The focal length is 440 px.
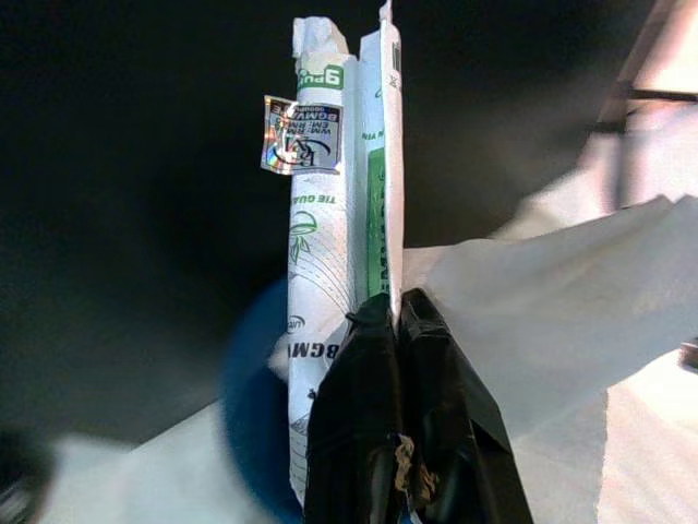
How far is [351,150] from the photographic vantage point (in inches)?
5.22

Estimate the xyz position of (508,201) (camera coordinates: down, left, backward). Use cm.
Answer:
(-9.9, -28.8, -80.4)

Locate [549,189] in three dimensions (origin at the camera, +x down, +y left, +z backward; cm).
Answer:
(-12.7, -38.0, -84.6)

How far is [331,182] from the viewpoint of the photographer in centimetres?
13.4

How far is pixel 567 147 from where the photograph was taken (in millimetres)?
810

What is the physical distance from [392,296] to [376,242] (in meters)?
0.02

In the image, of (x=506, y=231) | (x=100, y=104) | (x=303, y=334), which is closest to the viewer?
(x=303, y=334)

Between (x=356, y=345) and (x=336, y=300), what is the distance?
4.5cm

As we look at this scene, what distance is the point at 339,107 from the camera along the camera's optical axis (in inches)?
5.37

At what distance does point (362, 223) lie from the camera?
0.13 m

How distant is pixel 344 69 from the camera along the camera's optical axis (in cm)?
14.2

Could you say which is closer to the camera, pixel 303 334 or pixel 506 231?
pixel 303 334

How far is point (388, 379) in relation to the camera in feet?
0.23

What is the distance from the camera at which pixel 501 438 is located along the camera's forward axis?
0.07m

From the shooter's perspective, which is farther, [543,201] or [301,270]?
[543,201]

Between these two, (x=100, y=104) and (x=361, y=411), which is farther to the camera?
(x=100, y=104)

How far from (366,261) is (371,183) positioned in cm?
2.3

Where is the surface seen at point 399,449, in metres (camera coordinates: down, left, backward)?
(0.027, -0.007, -0.063)

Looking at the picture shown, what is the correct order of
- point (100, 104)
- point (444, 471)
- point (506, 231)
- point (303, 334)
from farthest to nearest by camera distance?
1. point (506, 231)
2. point (100, 104)
3. point (303, 334)
4. point (444, 471)

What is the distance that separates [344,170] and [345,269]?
0.03 metres

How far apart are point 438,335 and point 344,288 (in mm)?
45

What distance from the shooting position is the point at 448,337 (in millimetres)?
80

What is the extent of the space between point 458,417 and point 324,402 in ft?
0.07
